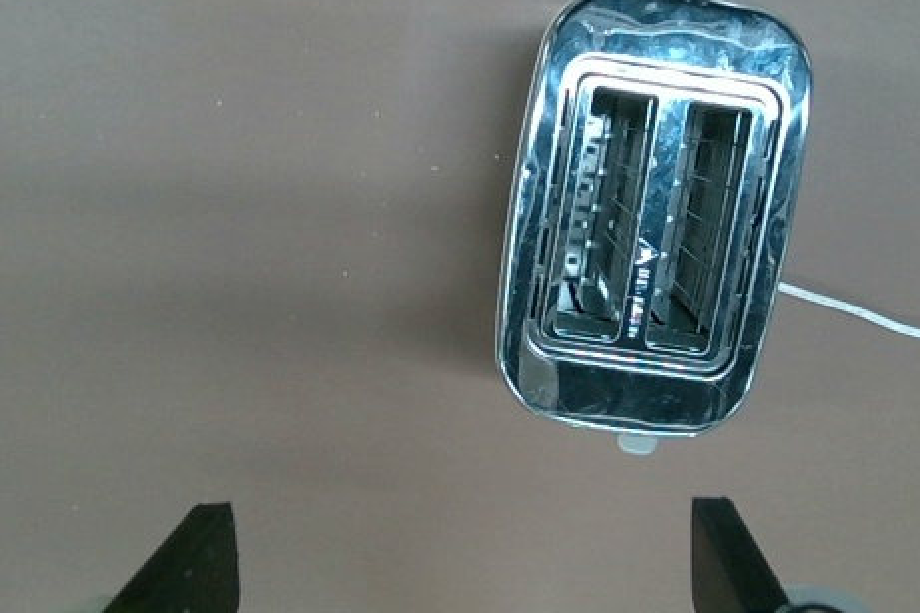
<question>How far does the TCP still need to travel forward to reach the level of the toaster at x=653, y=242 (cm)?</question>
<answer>The fingertips would come level with the toaster at x=653, y=242 after a forward move of 26.8 cm.</answer>
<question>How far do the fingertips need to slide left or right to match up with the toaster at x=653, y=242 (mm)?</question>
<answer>Centering the tool tip on the toaster at x=653, y=242 calls for a sideways translation of 90 mm to the right.</answer>
